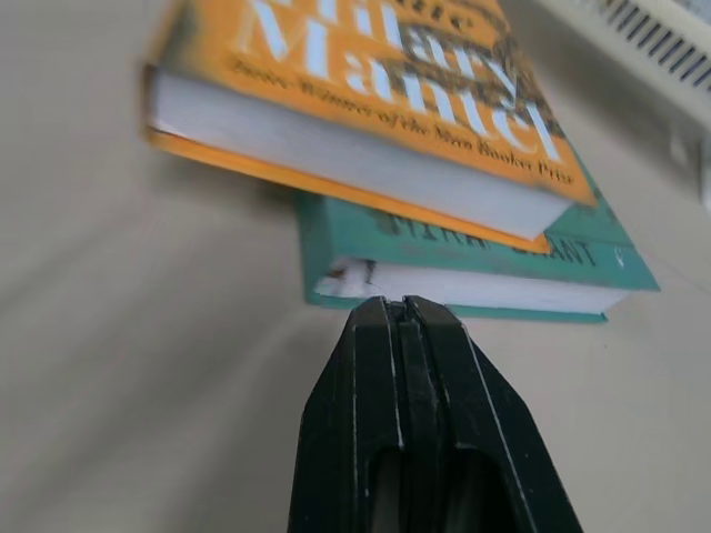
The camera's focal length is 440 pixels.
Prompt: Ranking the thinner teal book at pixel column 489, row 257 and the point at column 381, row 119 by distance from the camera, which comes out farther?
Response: I think the thinner teal book at pixel column 489, row 257.

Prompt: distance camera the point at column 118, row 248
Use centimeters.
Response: Maybe 14.5 cm.

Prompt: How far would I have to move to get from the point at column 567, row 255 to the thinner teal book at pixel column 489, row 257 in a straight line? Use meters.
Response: Best guess: 0.051 m.

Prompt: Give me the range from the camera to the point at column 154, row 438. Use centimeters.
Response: The depth is 11.7 cm.

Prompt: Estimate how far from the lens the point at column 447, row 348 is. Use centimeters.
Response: Its depth is about 7.1 cm.

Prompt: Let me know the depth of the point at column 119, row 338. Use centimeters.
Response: Looks like 12.8 cm.

